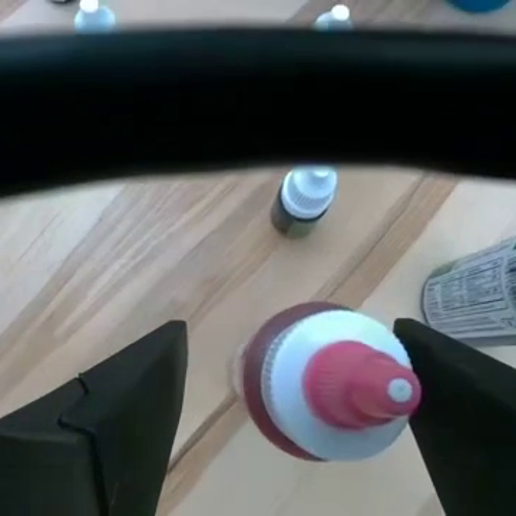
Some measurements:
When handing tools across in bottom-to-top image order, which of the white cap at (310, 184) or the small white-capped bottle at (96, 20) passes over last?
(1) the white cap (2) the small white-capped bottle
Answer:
(2) the small white-capped bottle
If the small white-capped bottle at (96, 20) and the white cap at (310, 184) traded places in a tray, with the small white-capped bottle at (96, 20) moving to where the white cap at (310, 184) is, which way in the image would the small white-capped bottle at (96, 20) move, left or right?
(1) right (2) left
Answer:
(1) right
